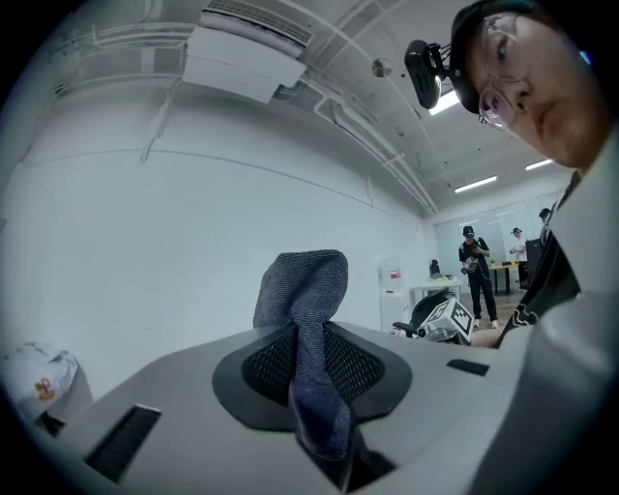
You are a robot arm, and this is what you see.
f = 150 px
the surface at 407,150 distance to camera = 2.57 m
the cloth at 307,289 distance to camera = 0.10 m
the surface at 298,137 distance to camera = 1.47 m
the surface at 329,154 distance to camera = 1.74 m
